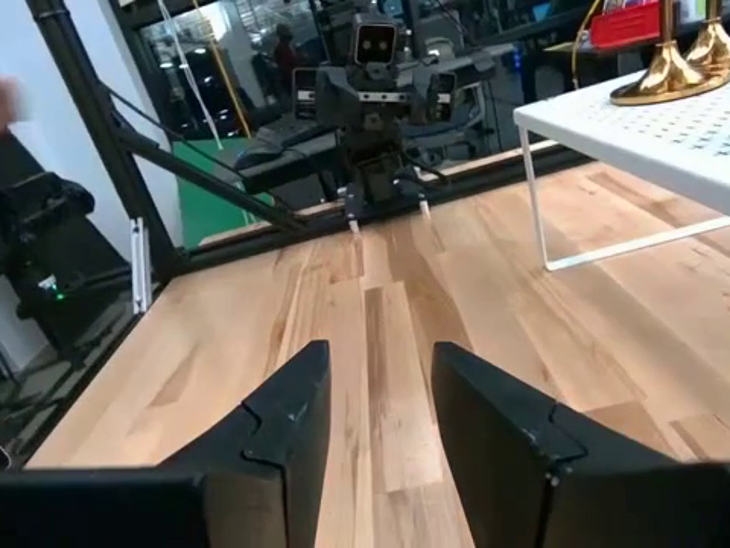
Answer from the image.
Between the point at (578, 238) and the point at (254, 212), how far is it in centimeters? roughly 45.4 centimetres
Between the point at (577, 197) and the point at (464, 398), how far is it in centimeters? roughly 60.3 centimetres
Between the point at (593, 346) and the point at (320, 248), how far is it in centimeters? roughly 42.9 centimetres
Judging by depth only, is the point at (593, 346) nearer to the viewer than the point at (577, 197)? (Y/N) Y
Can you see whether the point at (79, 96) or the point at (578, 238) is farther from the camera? the point at (79, 96)
